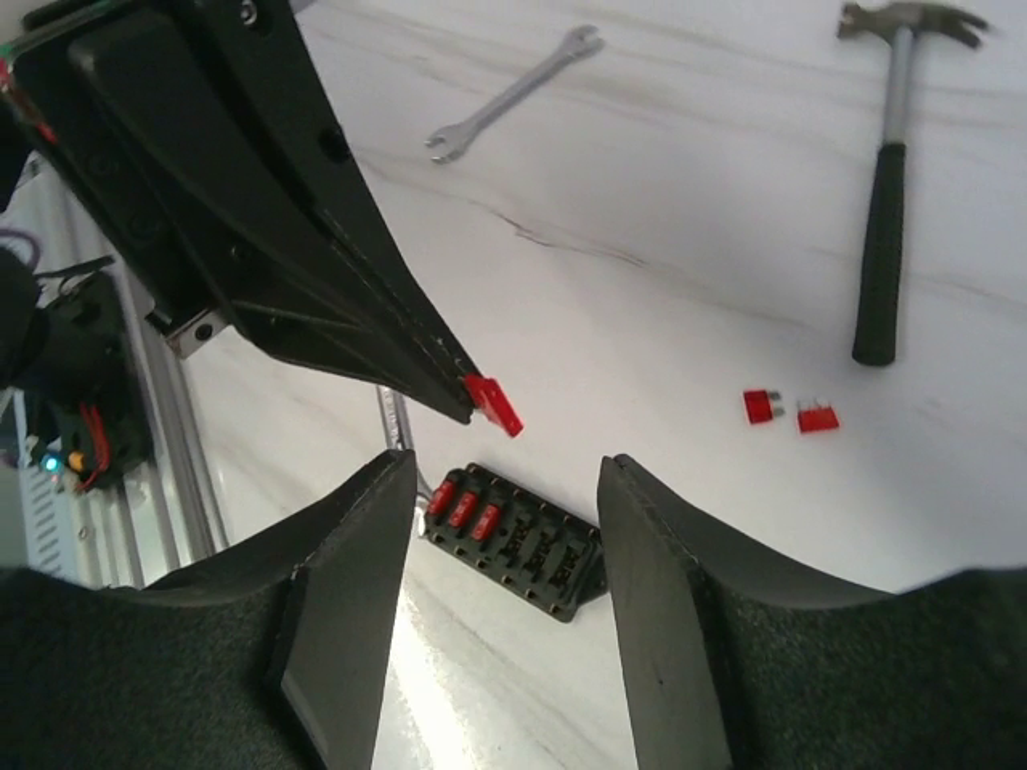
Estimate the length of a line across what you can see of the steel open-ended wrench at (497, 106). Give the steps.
True size ≈ 15.7 cm
Edges: (432, 156), (597, 32)
Apparent size = √((597 - 432)² + (156 - 32)²) = 206 px
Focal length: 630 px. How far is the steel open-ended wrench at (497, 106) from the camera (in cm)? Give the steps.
Distance = focal length × true size / apparent size = 630 × 15.7 / 206 = 48.0 cm
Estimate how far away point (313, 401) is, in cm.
43.5
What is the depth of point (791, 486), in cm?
32.1
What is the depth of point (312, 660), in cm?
7.3
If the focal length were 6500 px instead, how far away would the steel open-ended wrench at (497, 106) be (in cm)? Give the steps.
Distance = focal length × true size / apparent size = 6500 × 15.7 / 206 = 495.4 cm
